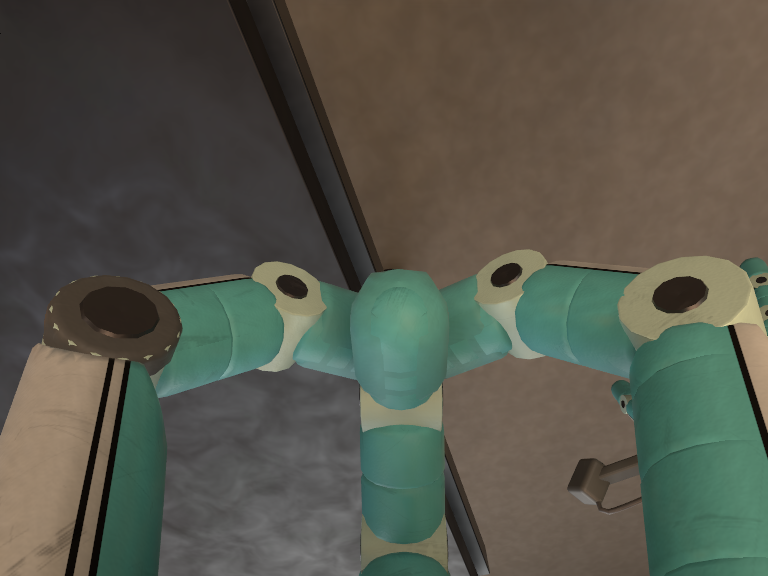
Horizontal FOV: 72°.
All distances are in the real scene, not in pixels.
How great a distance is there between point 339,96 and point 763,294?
1.03 metres

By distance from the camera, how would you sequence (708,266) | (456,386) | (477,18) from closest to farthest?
(708,266), (477,18), (456,386)

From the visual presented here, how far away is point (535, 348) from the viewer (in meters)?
0.10

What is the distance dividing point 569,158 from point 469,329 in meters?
1.33

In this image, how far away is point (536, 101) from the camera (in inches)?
48.72

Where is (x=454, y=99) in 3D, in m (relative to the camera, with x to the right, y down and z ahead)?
(0.165, -0.440, 1.231)

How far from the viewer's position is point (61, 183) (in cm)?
43.2

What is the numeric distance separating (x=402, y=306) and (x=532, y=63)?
1.26 m

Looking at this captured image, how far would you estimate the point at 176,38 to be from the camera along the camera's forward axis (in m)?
0.37

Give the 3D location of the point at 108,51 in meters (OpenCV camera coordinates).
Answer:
(-0.197, -0.169, 0.377)

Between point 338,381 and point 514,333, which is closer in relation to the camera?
point 514,333

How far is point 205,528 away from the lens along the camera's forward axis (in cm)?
71.1

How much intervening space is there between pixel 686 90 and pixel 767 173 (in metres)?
0.35

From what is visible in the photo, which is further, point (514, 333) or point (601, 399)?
point (601, 399)

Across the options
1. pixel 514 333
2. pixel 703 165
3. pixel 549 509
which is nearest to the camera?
pixel 514 333

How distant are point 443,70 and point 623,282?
1217mm

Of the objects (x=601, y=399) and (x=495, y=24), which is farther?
(x=601, y=399)

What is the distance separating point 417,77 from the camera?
1.20 meters

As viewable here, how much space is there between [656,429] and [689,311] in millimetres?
19

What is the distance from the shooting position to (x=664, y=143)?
130.1 cm

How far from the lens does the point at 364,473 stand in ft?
0.36

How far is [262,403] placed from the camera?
22.83 inches

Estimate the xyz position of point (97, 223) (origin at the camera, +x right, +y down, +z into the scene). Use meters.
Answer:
(-0.246, -0.055, 0.453)
